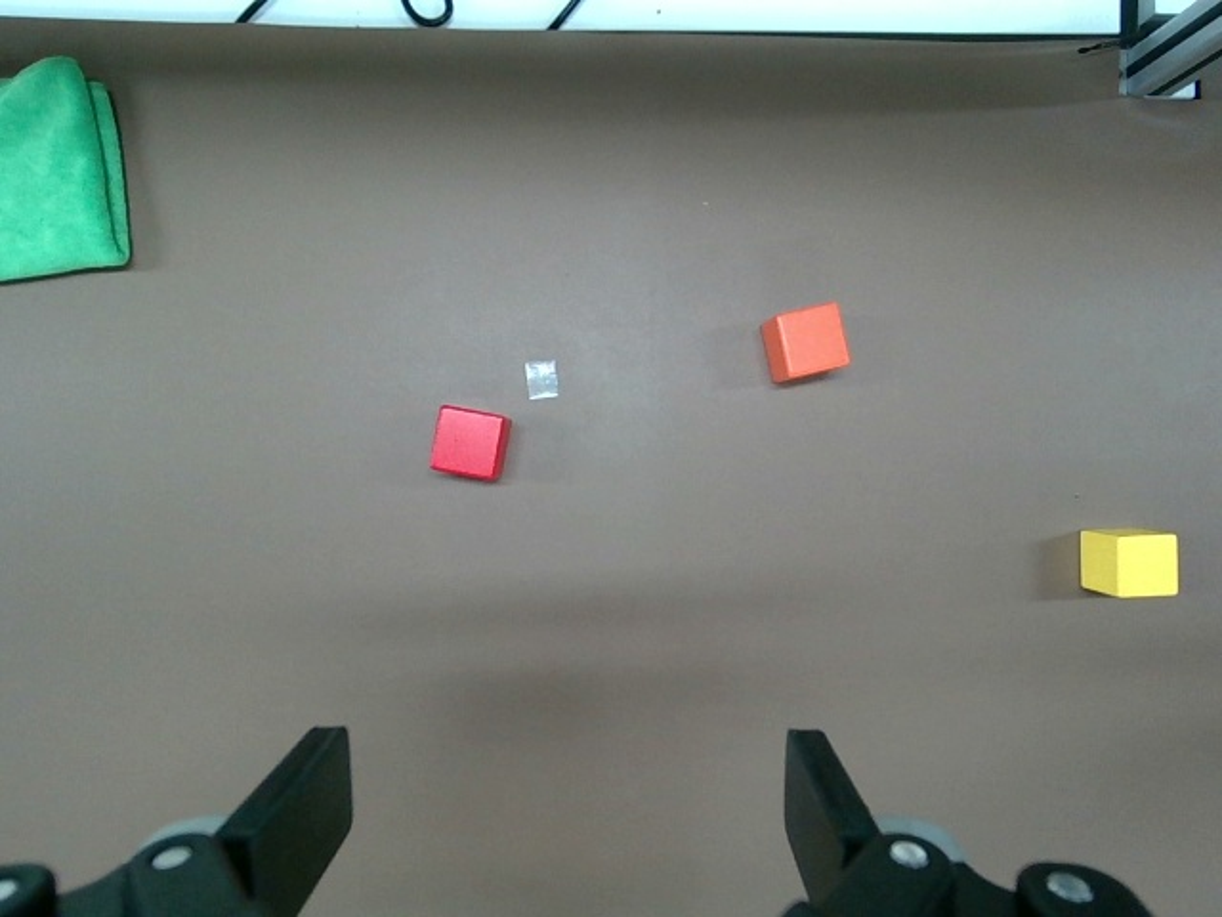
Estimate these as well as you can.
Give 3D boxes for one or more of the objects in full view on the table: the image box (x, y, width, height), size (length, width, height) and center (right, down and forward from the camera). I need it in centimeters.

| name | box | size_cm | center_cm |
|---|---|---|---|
| orange cube | [760, 302, 92, 82] | [5.5, 5.1, 4.8] | [15.1, -9.0, 58.9] |

